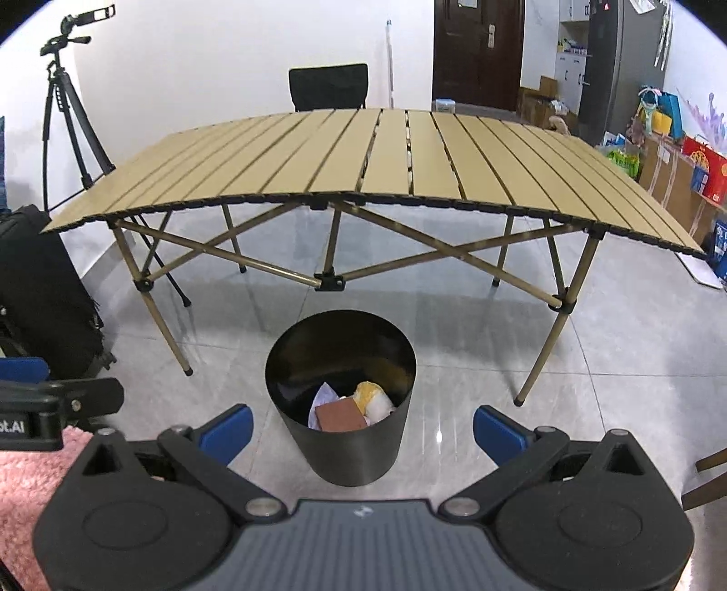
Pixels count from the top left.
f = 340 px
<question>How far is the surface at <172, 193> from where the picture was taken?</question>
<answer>40.7 cm</answer>
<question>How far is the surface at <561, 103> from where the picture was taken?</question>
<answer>265.0 cm</answer>
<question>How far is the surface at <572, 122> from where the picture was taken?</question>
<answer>249.4 cm</answer>
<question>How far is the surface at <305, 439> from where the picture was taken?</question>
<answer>45.2 cm</answer>
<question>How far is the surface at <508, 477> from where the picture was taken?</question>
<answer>6.5 cm</answer>
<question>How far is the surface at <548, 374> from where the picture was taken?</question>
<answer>76.6 cm</answer>
